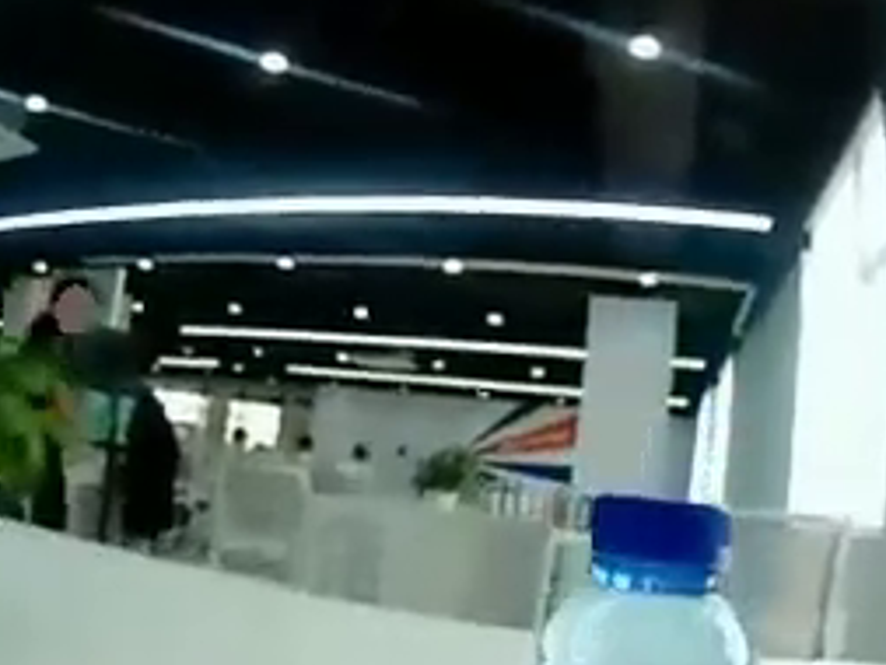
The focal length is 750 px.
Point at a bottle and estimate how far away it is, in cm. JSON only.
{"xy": [646, 656], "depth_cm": 17.5}
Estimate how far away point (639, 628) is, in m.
0.179
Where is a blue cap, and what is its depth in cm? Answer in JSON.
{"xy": [639, 530], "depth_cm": 18.8}
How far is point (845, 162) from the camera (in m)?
3.250
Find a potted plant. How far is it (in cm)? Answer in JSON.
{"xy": [450, 470], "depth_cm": 403.9}
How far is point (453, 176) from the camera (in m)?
3.987
